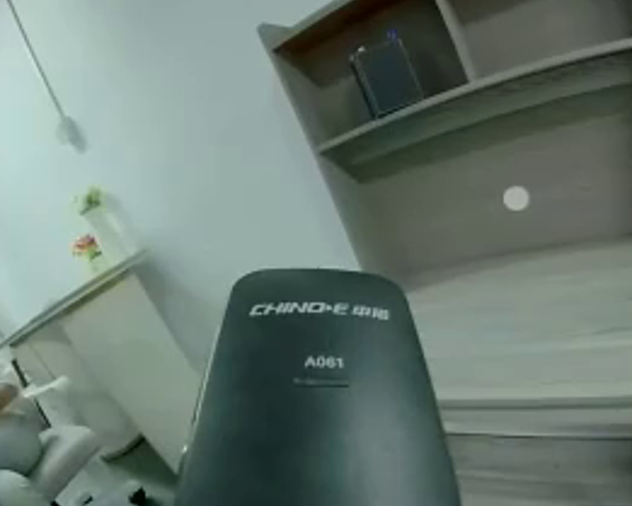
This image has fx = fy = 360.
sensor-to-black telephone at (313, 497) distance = 6.1 cm
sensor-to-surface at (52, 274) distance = 198.9 cm
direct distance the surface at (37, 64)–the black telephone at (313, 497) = 184.7 cm
